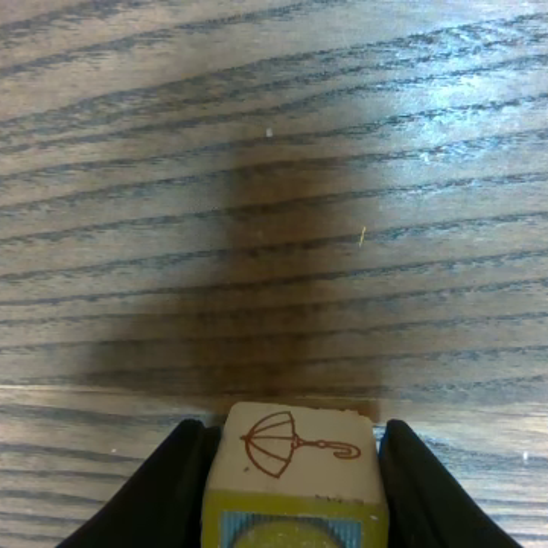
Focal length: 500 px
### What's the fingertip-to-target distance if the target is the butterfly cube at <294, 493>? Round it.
0.02 m

